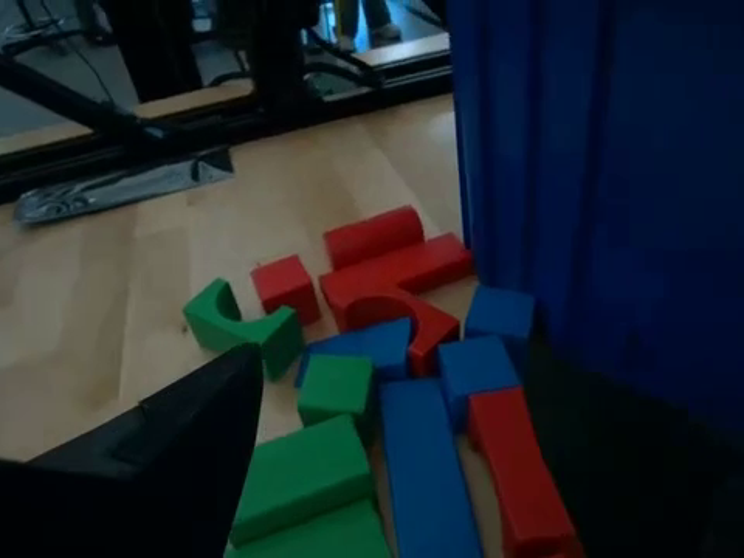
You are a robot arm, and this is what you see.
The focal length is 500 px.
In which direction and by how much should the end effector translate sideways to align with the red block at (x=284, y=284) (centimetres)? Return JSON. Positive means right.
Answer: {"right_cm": -4.5}
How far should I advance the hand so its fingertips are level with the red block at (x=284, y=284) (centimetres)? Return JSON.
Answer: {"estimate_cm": 16.8}
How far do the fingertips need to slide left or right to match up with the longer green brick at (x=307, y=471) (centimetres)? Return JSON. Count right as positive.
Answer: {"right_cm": -2.5}
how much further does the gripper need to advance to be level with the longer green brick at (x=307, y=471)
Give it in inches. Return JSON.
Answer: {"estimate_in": 2.4}
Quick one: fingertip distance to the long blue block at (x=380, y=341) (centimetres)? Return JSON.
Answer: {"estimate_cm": 13.9}
